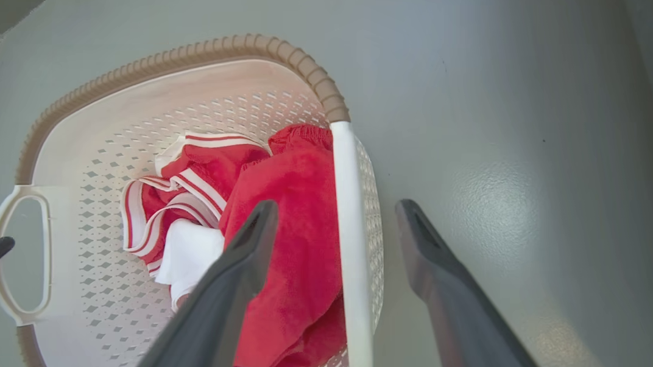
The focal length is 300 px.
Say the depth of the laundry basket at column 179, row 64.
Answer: approximately 0.173 meters
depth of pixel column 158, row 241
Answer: approximately 0.287 meters
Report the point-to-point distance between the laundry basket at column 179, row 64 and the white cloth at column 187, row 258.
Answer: approximately 0.155 meters
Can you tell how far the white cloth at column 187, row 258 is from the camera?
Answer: approximately 0.246 meters
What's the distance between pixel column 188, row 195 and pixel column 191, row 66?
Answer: approximately 0.128 meters
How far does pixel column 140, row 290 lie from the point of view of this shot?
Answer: approximately 0.297 meters
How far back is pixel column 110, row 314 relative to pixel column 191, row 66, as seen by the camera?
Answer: approximately 0.092 meters
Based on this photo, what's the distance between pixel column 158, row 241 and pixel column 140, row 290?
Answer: approximately 0.059 meters
